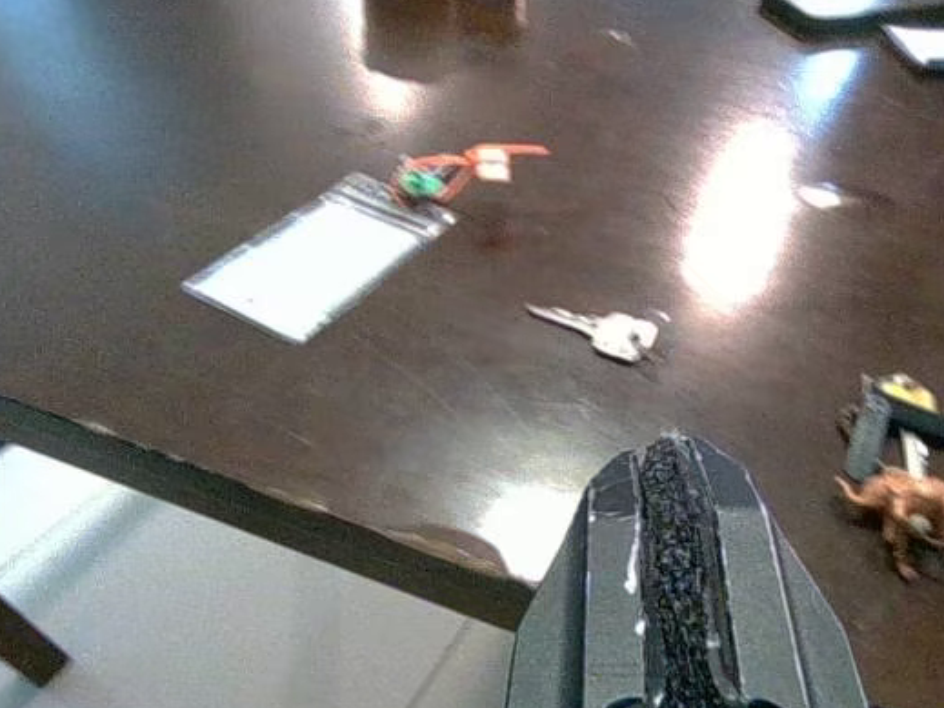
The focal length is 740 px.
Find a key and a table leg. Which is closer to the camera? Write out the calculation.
Key: at (622, 337), depth ≈ 30.4 cm
Table leg: at (20, 645), depth ≈ 81.5 cm
Comparison: 30.4 < 81.5
Closer to the camera: key
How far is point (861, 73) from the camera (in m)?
0.511
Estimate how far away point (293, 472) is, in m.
0.247
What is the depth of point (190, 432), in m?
0.255
